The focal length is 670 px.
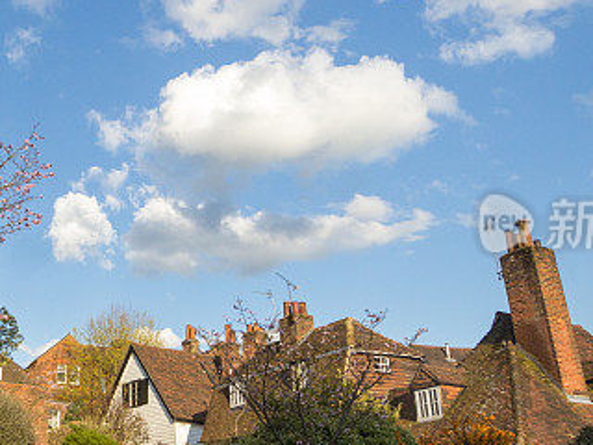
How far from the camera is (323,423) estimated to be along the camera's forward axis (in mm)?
18225

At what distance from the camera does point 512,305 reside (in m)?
28.1

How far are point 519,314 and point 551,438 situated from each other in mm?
5989

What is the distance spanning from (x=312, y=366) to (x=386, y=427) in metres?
2.77

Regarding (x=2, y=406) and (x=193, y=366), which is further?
(x=193, y=366)

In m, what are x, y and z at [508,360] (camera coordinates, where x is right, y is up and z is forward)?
(6.90, -4.77, 25.34)

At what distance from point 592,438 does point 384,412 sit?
24.1ft

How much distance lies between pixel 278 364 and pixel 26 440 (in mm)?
7479

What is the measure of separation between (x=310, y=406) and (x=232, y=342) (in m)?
3.26

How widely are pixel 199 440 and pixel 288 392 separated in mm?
18211

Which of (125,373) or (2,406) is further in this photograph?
(125,373)

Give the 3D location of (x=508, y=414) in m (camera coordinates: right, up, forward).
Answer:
(6.36, -6.10, 23.35)

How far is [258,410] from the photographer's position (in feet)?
61.9

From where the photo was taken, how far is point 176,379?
38.4 meters

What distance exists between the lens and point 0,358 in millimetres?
20758

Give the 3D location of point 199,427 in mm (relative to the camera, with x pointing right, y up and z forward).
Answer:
(-5401, -10985, 35673)

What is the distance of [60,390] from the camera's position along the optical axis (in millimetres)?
45024

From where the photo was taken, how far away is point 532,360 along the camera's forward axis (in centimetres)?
2654

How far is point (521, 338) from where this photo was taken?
27.7 m

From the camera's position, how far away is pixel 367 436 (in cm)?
1943
